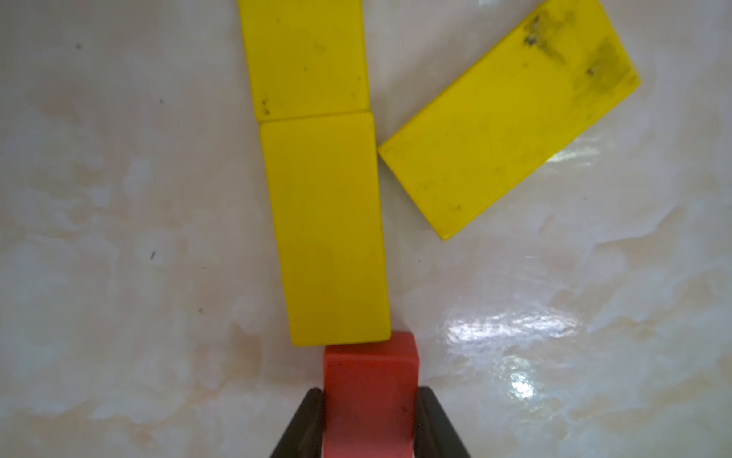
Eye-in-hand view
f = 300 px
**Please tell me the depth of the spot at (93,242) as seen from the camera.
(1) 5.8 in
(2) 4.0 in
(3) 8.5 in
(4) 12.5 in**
2

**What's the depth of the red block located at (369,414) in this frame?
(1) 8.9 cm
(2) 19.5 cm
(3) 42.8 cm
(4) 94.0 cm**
1

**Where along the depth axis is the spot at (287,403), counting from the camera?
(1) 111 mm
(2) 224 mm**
1

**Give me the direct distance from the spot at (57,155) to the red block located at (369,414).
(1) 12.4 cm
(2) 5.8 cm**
1

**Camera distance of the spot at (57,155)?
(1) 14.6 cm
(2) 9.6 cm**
2

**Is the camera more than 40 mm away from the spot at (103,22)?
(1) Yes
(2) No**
1

